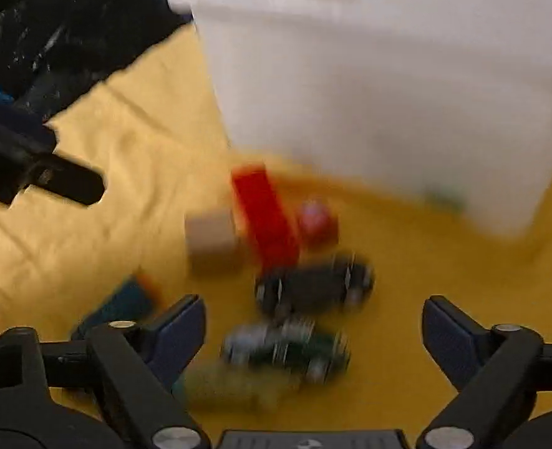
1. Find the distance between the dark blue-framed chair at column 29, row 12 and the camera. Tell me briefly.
83.3 cm or so.
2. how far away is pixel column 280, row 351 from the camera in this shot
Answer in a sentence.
That's 22.1 cm.
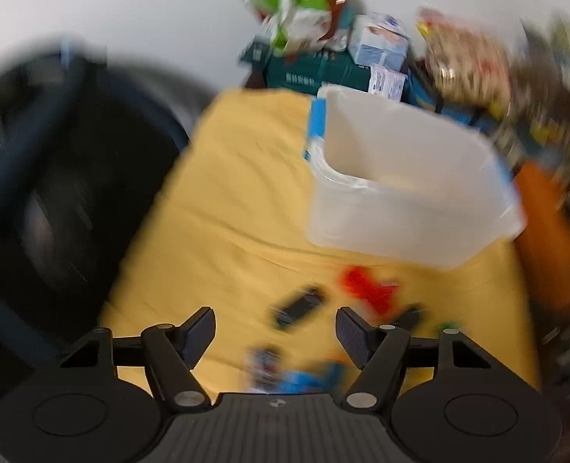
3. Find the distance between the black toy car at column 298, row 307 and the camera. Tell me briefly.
36.8 cm or so.
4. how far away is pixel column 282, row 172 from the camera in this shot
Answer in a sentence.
That's 50.5 cm.
